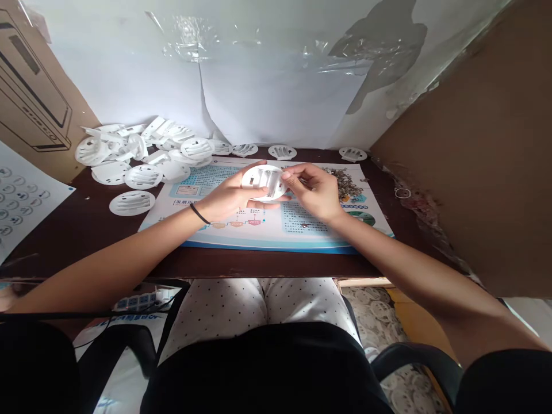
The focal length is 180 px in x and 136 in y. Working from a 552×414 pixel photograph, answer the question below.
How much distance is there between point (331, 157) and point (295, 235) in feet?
1.009

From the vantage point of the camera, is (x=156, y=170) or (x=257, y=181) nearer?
(x=257, y=181)

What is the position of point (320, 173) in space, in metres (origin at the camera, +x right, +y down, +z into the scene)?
(0.059, -0.060, 0.259)

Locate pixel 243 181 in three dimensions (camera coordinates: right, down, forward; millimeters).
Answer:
(-48, -50, 265)

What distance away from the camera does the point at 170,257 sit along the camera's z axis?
293mm

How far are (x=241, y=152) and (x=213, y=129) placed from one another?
0.092 m

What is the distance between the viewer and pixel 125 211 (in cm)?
27.4

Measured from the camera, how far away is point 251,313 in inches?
15.19

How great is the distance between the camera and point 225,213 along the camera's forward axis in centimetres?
24.7

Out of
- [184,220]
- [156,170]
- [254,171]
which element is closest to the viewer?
[184,220]

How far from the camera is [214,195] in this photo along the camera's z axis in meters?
0.242

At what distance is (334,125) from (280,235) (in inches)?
14.12

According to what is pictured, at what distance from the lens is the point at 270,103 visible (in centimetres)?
37.9

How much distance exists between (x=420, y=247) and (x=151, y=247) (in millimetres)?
409

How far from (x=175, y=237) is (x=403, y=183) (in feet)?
1.564

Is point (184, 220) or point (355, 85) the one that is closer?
point (184, 220)

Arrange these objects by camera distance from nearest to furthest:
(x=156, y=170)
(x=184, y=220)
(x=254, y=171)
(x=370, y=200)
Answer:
(x=184, y=220) → (x=254, y=171) → (x=156, y=170) → (x=370, y=200)

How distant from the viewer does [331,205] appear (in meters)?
0.266

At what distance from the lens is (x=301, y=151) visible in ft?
1.605

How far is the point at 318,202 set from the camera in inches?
10.26

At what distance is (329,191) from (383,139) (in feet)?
1.106

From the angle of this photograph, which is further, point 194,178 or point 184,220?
point 194,178

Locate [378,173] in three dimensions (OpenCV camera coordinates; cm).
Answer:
(24.0, -10.5, 46.5)
